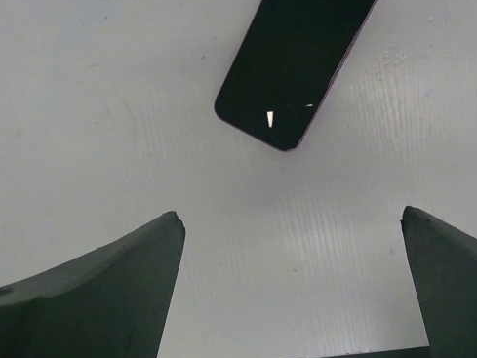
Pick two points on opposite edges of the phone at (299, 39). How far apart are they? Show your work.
Actual size ≈ 7.0 cm
Opposite edges: (254, 17), (343, 62)
Size in the image = √((343 − 254)² + (62 − 17)²) = 100 px
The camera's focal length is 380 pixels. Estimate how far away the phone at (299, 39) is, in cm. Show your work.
Depth = focal length × actual size ÷ size in the image = 380 × 7.0 ÷ 100 = 26.6 cm
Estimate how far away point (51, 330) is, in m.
0.070
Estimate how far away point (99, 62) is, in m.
0.285
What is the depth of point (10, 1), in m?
0.279
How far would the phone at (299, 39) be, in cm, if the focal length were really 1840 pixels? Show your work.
Depth = focal length × actual size ÷ size in the image = 1840 × 7.0 ÷ 100 = 128.8 cm
